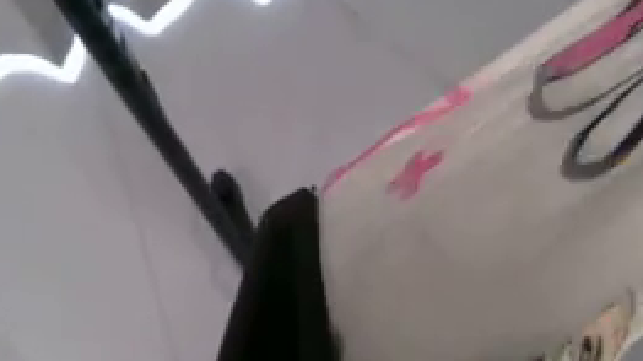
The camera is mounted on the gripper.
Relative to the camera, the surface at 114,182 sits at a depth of 1.20 m.
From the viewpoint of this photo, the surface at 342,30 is 1.28 m away.
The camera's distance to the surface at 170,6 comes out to 1.32 m.
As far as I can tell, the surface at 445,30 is 1.27 m from the camera.
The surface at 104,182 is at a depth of 1.21 m.
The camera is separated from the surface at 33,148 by 1.24 m.
